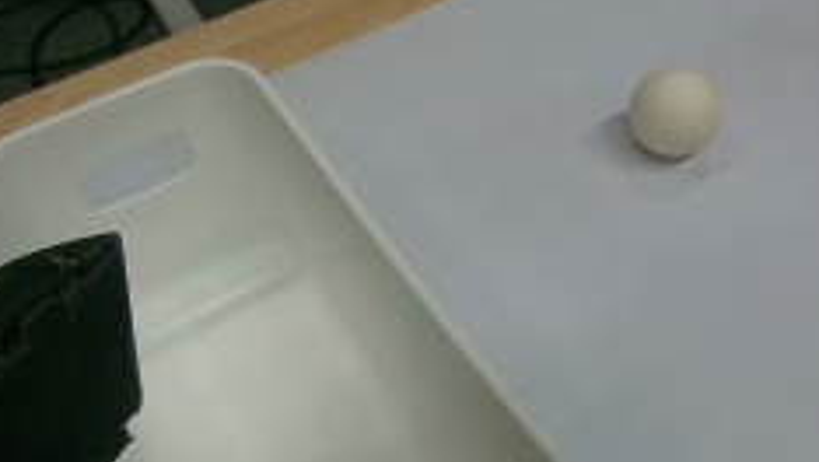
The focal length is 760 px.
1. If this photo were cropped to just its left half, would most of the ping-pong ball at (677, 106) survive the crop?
no
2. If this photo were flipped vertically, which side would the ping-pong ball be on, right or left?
right
